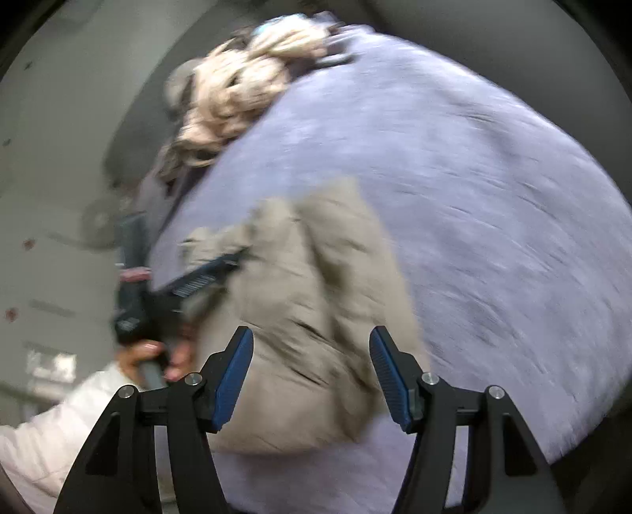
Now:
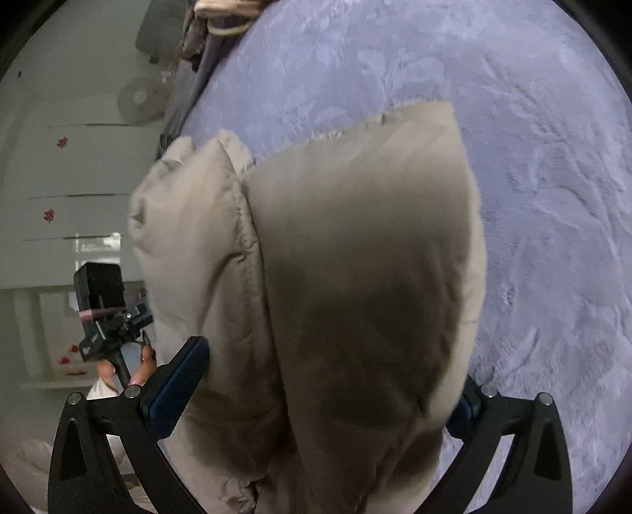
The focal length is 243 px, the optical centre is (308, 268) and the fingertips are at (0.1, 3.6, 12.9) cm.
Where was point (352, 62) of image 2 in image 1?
[301, 181]
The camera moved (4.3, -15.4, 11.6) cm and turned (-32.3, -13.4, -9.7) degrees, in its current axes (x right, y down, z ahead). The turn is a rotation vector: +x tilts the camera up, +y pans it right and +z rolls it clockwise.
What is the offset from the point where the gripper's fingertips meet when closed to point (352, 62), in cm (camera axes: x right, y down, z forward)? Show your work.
In image 1: (301, 181)
Lens distortion: too large to triangulate
Estimated depth ≈ 13.9 cm
Right of the camera ≈ 3.5 cm
Down from the camera ≈ -16.4 cm
From the fingertips = (right, down, depth) - fingertips = (3.5, -16.4, 13.9) - (0.1, 3.6, 12.9) = (3.4, -20.0, 1.0) cm
Would the fingertips close on that exact spot? no
